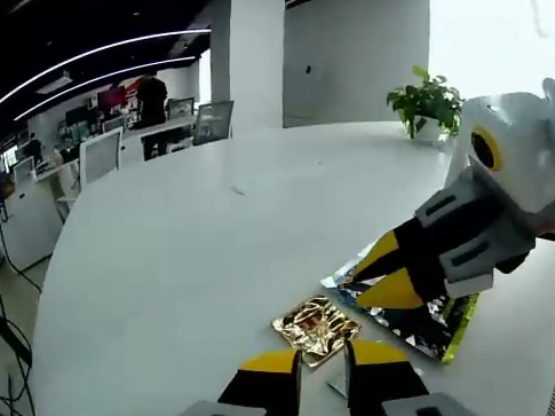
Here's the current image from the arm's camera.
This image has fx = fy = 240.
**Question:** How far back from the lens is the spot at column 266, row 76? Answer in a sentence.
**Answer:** From the look of it, the spot at column 266, row 76 is 274.7cm from the camera.

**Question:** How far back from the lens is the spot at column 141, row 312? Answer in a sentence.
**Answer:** From the look of it, the spot at column 141, row 312 is 23.0cm from the camera.

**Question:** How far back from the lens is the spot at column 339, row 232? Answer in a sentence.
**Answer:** From the look of it, the spot at column 339, row 232 is 34.1cm from the camera.

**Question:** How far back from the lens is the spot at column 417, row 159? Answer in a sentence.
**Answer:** From the look of it, the spot at column 417, row 159 is 66.4cm from the camera.

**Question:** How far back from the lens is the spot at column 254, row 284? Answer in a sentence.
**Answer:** From the look of it, the spot at column 254, row 284 is 26.3cm from the camera.

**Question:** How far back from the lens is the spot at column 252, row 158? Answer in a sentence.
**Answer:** From the look of it, the spot at column 252, row 158 is 71.0cm from the camera.

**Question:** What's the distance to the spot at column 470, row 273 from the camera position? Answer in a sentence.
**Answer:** The distance between the lens and the spot at column 470, row 273 is 10.4cm.

